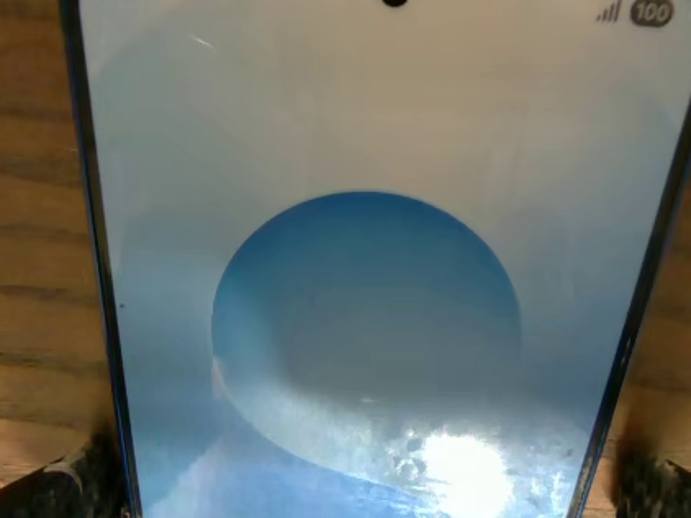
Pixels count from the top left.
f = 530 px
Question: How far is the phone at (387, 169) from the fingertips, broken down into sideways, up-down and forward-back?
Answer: Right by 0.3 cm, up by 5.7 cm and back by 0.4 cm.

